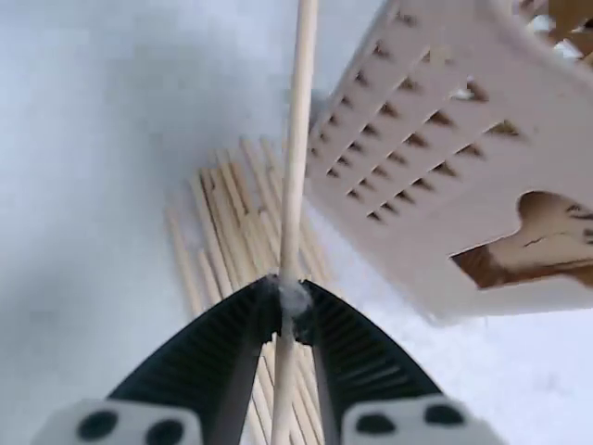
(1) Along the viewing direction, how far away is the point at column 485, row 169? Reply in plain English.
Solution: I'd estimate 14.2 centimetres.
(2) Which is closer to where the photo was taken from, the point at column 316, row 207 or the point at column 472, row 101? Reply in plain English.
Solution: The closer one is the point at column 472, row 101.
(3) What is the distance between the camera and the point at column 280, row 45? Reply in plain English.
Solution: Roughly 26.2 centimetres.
